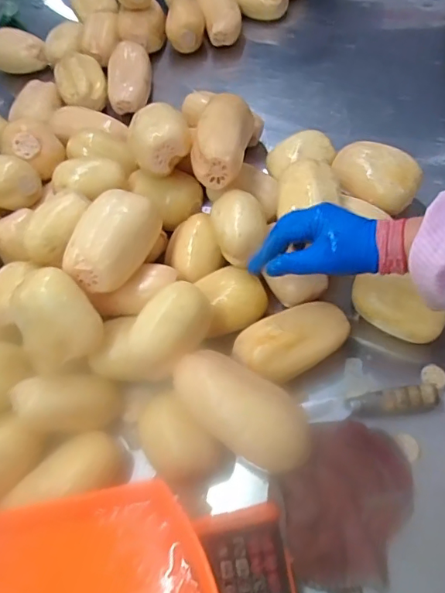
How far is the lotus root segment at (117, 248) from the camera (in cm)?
57.5
